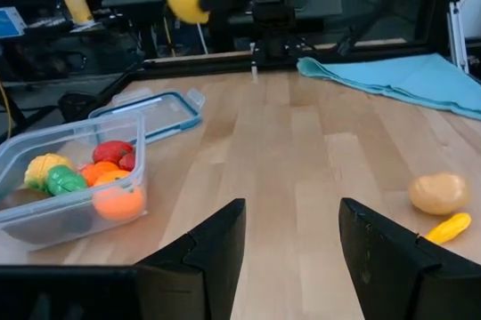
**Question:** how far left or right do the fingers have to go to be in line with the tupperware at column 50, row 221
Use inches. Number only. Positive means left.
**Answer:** 8.5

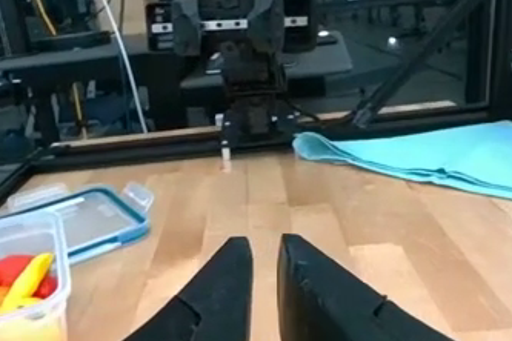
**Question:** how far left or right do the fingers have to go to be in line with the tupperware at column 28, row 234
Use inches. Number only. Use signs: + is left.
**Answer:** 7.4

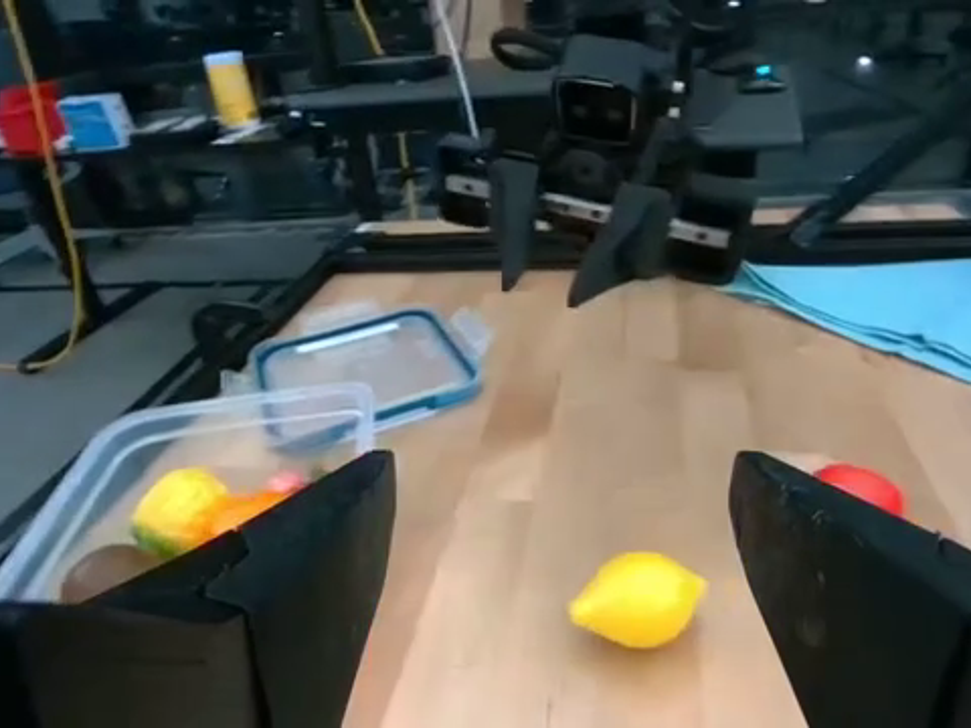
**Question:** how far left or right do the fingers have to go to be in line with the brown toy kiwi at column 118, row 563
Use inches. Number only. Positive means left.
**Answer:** 8.1

